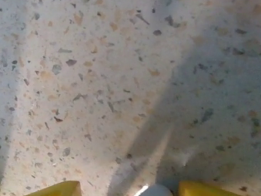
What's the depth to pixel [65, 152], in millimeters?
110

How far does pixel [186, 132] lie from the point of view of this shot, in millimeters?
88

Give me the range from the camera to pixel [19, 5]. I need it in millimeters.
96

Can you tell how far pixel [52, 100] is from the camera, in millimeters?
104

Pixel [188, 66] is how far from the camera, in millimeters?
81

